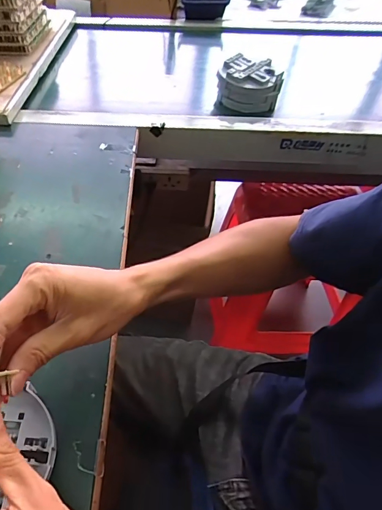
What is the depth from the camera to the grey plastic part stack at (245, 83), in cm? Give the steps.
Edges: (217, 83), (282, 83)
Real size across the line of sight: about 11.3 cm
Size in pixels = 282 - 217 = 65 px
Focal length: about 370 px
Distance = focal length * real size / size in pixels = 370 * 11.3 / 65 = 64.3 cm
